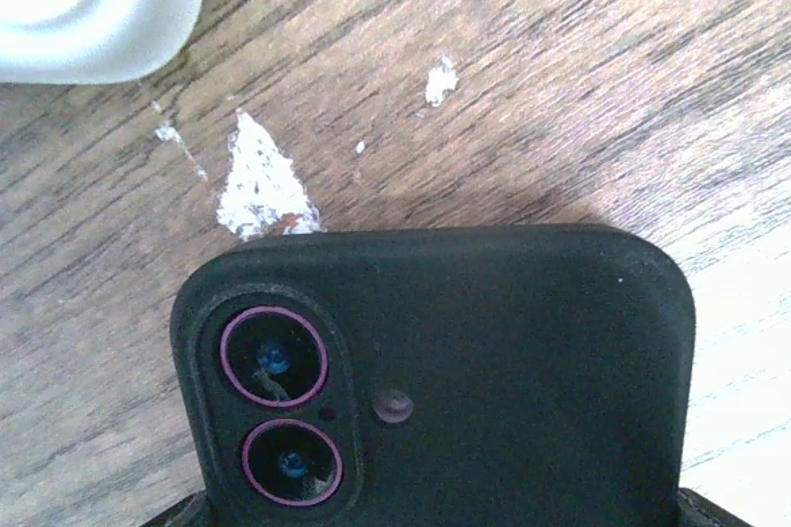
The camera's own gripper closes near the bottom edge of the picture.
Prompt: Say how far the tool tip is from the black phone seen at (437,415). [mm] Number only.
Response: 28

